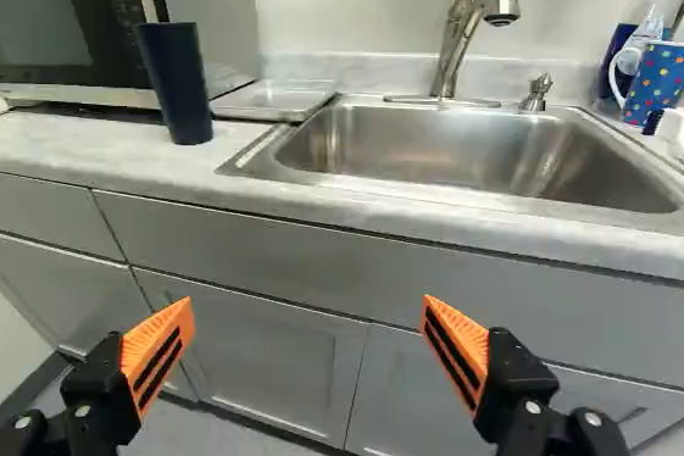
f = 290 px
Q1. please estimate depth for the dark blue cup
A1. Roughly 17.1 in.

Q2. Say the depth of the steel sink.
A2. It's about 27.0 in away.

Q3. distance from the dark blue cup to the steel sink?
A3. It comes to 25.9 in.

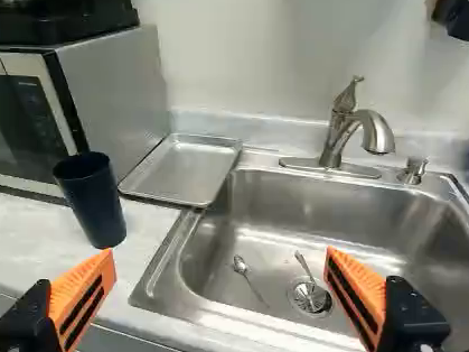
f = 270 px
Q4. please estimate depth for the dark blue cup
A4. Roughly 17.1 in.

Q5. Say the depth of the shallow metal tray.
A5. It's about 28.4 in away.

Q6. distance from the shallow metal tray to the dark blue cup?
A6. It comes to 12.4 in.

